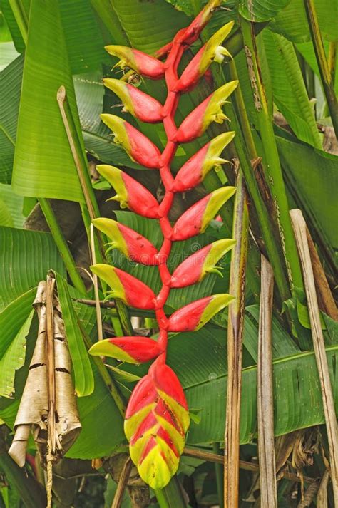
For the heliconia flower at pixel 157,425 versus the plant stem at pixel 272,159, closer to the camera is the heliconia flower.
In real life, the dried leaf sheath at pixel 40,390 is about 1 ft long.
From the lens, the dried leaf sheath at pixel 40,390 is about 5 ft away.
